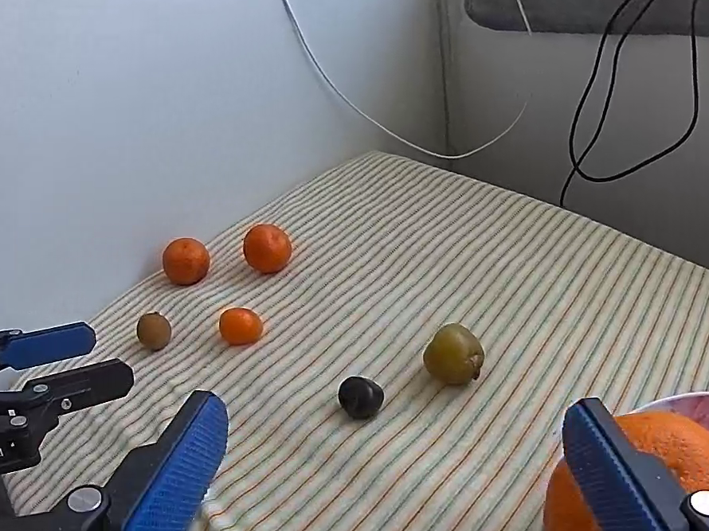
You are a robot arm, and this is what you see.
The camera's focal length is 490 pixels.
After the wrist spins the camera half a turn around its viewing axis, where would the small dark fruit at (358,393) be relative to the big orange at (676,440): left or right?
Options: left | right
right
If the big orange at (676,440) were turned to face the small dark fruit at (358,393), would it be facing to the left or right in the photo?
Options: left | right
left
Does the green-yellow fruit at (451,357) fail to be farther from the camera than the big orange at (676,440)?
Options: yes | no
no
